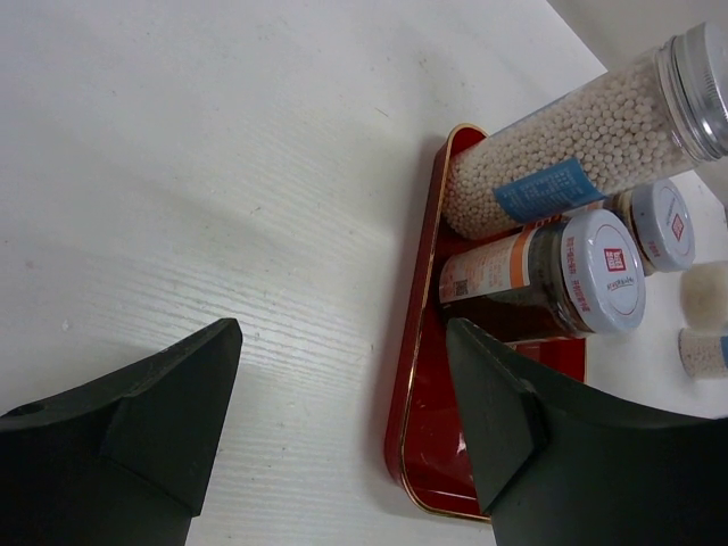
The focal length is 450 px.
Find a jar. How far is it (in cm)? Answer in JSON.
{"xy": [645, 122], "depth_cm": 19.2}
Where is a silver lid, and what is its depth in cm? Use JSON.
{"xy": [701, 48], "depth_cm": 17.8}
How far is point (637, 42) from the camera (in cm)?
51.0
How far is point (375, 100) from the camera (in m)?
0.28
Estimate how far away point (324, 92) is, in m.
0.26
